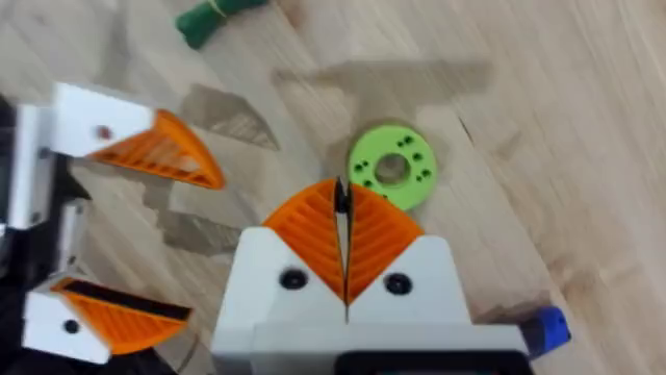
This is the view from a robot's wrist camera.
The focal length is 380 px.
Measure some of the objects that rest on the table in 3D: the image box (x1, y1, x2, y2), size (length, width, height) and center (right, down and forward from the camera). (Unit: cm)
- blue plastic object: [519, 306, 571, 359], [5.1, 3.5, 3.7], [23.6, 15.8, 43.1] cm

